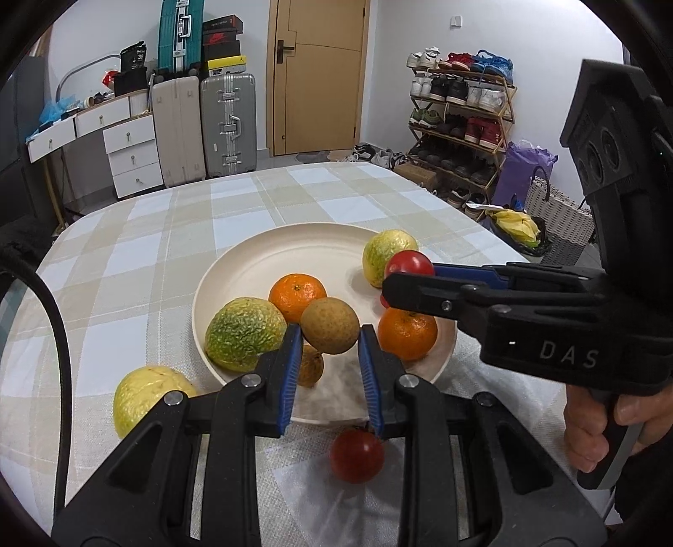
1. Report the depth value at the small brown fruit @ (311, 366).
Relative to the camera, the small brown fruit @ (311, 366) sits at a depth of 6.7 inches.
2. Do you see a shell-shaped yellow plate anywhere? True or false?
false
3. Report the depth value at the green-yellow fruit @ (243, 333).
The distance from the camera to the green-yellow fruit @ (243, 333) is 6.2 inches.
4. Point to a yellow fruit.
(145, 395)
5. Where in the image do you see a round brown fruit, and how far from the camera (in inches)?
(330, 324), 5.2 inches
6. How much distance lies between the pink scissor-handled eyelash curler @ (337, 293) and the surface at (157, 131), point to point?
The camera can't see the pink scissor-handled eyelash curler from here.
